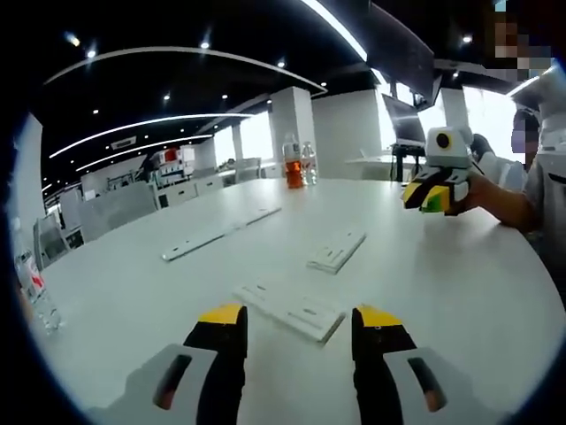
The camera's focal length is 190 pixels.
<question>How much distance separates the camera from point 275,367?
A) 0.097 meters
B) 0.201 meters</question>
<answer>A</answer>
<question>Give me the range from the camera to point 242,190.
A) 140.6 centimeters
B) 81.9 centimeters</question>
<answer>B</answer>
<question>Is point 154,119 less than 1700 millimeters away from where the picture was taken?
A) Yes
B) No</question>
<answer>B</answer>
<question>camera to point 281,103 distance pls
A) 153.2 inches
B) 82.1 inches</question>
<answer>A</answer>
